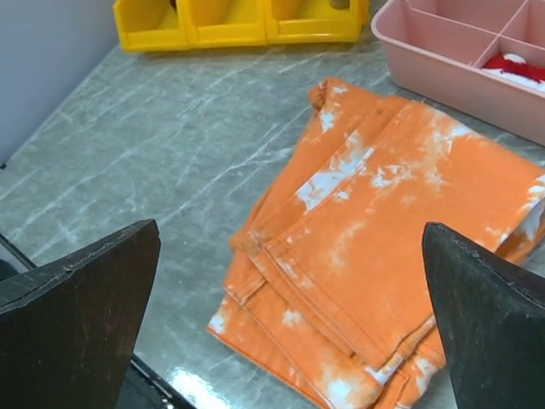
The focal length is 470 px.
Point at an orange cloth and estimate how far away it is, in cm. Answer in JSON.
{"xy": [327, 304], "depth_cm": 39.4}
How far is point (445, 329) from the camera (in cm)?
12.5
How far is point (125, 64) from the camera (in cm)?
71.7
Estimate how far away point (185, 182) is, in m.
0.556
